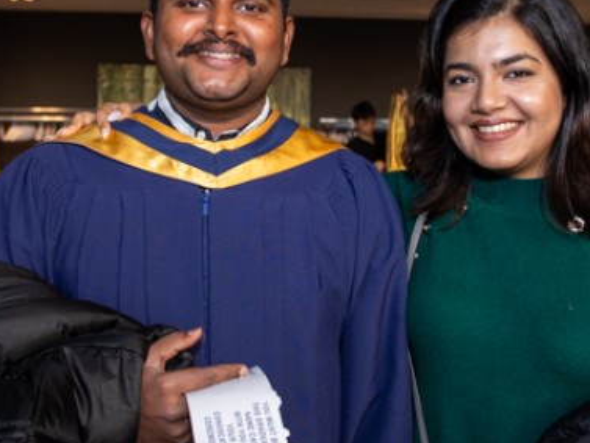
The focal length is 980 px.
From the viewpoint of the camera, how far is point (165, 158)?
1.70 metres

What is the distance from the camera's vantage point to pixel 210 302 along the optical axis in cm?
166

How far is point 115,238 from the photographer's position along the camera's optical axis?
1667 mm

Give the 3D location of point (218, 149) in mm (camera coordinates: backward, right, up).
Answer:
(-1715, -134, 126)

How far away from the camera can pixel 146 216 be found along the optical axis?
1.67 metres

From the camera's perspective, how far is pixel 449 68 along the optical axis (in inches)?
65.7

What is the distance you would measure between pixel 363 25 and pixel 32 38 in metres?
3.54

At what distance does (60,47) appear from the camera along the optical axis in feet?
34.2

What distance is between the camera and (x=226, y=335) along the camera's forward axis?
1.66m

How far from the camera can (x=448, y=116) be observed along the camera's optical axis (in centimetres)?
168

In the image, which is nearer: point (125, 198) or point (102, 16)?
point (125, 198)

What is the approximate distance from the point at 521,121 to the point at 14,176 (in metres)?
0.87

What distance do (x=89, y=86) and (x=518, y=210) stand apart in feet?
30.5

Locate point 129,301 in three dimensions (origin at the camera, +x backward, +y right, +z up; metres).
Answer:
(-1.66, -0.27, -0.13)

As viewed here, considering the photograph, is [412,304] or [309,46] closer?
[412,304]

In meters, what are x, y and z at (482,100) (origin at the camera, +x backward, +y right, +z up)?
(-1.60, 0.31, 0.20)

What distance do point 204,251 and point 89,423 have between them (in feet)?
1.29

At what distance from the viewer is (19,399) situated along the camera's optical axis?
1355mm

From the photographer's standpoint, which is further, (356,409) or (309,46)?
(309,46)

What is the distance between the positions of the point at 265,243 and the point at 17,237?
412 millimetres

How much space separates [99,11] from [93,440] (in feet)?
31.1
